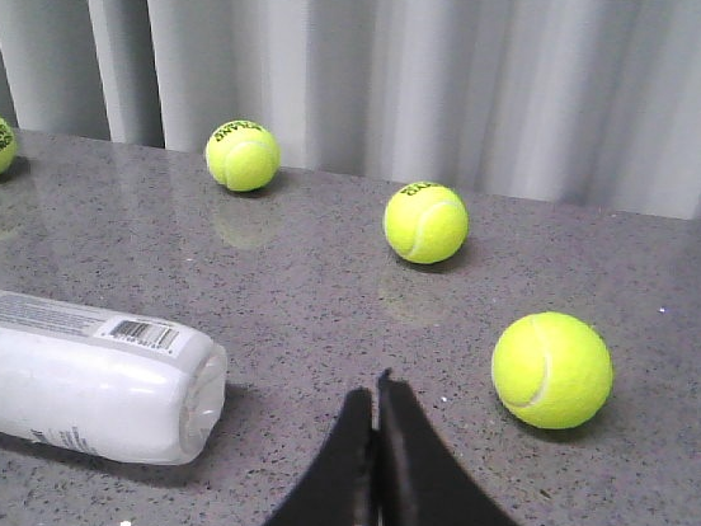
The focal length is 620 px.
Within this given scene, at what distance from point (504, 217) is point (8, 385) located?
17.05 inches

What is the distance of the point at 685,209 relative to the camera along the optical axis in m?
0.609

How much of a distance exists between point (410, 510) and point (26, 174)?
646 millimetres

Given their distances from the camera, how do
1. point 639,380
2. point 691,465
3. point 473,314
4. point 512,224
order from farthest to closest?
point 512,224
point 473,314
point 639,380
point 691,465

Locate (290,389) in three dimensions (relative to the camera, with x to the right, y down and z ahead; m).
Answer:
(-0.037, 0.078, 0.389)

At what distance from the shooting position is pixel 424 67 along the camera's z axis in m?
0.592

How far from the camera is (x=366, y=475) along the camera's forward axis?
8.4cm

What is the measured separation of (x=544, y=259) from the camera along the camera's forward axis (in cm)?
53.1

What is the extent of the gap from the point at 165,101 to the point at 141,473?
45.2 cm

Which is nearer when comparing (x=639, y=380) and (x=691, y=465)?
(x=691, y=465)

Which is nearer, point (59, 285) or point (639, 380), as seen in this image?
point (639, 380)

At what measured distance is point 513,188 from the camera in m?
0.648

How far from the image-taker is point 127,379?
11.89 inches

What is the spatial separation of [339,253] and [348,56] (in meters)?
0.214

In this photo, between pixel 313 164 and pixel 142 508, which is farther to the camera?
pixel 313 164

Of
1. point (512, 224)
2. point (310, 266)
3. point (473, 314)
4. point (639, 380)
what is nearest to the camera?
point (639, 380)

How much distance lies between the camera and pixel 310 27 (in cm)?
58.5

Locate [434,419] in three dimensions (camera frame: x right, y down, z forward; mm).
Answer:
(50, 93, 372)

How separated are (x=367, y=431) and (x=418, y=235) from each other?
0.389 metres

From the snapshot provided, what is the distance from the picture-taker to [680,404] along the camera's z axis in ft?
1.283

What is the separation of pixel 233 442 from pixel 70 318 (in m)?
0.109

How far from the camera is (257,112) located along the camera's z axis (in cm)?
67.7

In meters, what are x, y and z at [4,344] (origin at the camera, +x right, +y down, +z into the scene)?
(-0.170, 0.040, 0.315)
